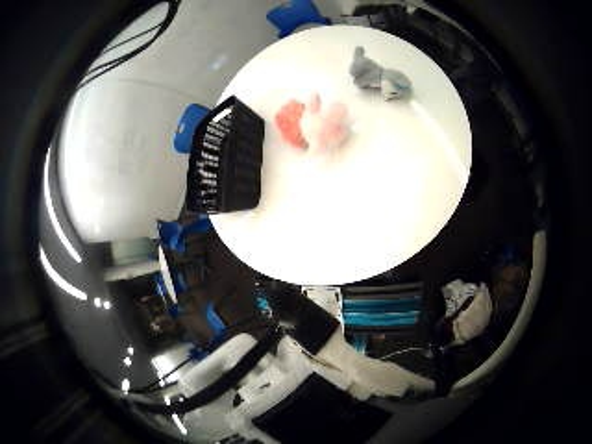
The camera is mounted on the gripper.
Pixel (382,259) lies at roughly 25.9 cm from the camera.
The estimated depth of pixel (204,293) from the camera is 249.1 cm.
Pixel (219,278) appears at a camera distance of 208.3 cm.
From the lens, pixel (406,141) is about 21.5 cm away.
